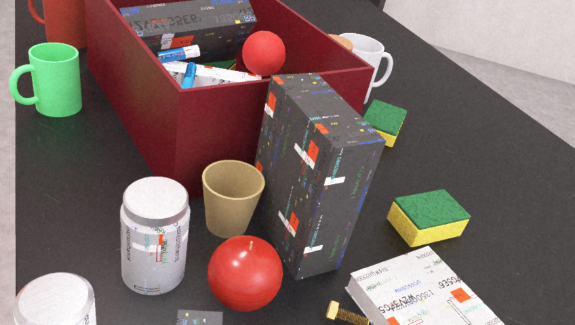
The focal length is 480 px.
Query: Estimate how far from the lens the box at x=194, y=27 is. Report lengths in m. Answer in a sentence.
Result: From the look of it, the box at x=194, y=27 is 0.773 m from the camera.
Query: Depth-wise, which is further back, the spot at pixel x=408, y=299 or the battery at x=178, y=54? Answer in a sentence.
Result: Seen from the camera, of the spot at pixel x=408, y=299 and the battery at x=178, y=54 the further one is the battery at x=178, y=54.
Query: The jar at x=154, y=235 — depth (m)? Answer in a sentence.
Result: From the look of it, the jar at x=154, y=235 is 0.460 m from the camera.
